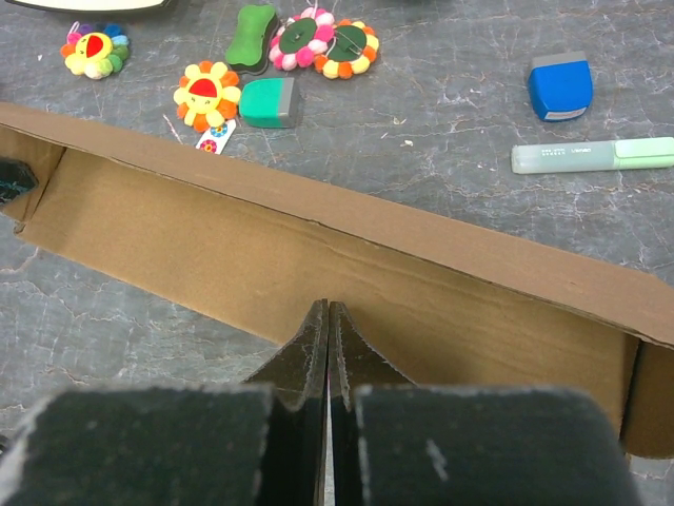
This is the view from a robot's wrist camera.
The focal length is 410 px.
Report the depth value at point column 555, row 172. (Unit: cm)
32.7cm
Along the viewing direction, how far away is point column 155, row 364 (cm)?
35.1cm
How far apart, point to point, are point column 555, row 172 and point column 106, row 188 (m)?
0.316m
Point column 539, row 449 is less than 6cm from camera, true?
yes
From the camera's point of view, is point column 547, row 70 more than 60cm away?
no
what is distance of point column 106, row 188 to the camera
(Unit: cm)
18.7cm
